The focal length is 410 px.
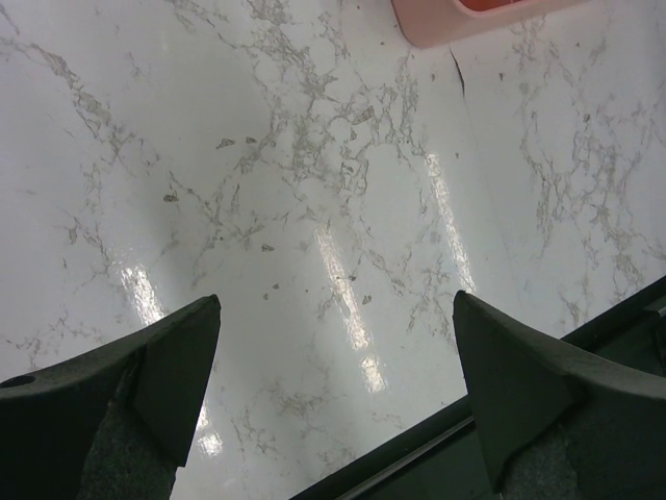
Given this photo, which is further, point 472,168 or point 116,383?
point 472,168

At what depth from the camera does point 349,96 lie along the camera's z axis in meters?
0.365

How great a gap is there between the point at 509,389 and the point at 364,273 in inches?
10.95

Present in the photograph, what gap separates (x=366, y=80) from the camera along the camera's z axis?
0.370 metres

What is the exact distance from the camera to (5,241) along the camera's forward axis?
281 millimetres

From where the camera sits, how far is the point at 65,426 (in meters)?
0.066

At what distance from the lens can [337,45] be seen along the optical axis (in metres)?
0.359

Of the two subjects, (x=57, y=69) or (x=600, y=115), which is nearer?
(x=57, y=69)

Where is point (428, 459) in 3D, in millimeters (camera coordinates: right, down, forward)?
(90, 210, 409)

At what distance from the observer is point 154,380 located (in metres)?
0.097

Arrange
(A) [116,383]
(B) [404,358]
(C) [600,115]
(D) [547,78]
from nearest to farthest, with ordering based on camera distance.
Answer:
1. (A) [116,383]
2. (B) [404,358]
3. (D) [547,78]
4. (C) [600,115]

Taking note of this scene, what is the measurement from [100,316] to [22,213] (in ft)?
0.293

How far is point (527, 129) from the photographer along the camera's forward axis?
0.437m

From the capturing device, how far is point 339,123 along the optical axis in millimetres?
363

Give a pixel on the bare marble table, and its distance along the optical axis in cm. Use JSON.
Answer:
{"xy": [312, 157], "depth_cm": 35.6}

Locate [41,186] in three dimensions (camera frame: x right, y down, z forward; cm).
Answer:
(-21.2, -4.6, 28.7)

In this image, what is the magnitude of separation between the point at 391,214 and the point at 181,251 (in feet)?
0.618

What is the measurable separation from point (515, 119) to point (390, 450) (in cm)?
36.3
